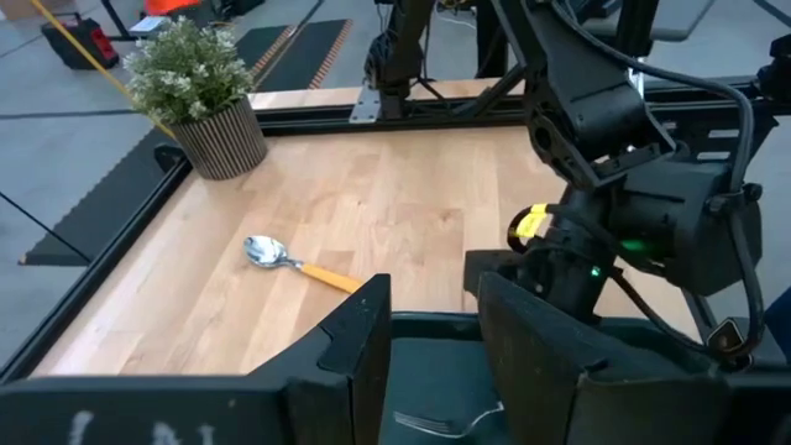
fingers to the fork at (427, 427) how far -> 29.7cm
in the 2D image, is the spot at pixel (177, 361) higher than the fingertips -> no
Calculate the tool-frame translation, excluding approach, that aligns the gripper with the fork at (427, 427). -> right 1.5cm; down 23.7cm
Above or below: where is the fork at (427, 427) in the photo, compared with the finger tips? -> below
